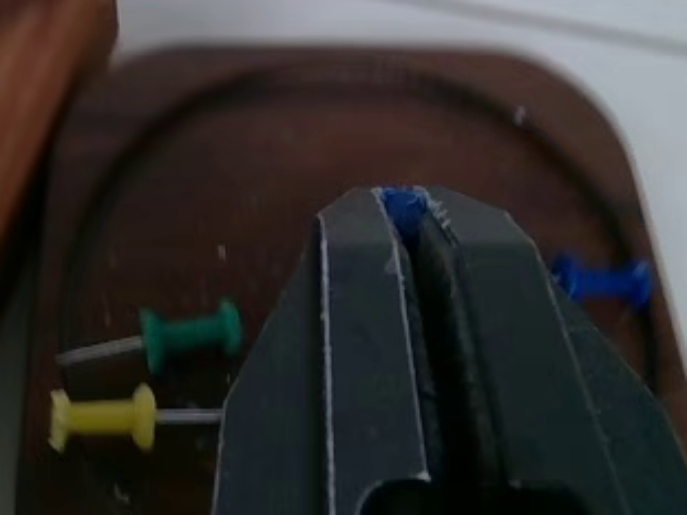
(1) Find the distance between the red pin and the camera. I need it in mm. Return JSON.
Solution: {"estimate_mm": null}
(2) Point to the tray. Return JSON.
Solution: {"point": [224, 140]}
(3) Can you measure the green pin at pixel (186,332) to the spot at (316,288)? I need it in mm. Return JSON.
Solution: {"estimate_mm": 49}
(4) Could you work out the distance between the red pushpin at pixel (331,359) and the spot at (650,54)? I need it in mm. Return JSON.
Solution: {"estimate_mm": null}
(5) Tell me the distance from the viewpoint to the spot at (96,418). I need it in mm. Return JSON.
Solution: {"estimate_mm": 110}
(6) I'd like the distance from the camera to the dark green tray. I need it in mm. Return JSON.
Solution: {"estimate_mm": null}
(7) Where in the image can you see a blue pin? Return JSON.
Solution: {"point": [604, 277]}
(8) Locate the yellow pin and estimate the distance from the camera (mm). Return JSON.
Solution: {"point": [100, 414], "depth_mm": 110}
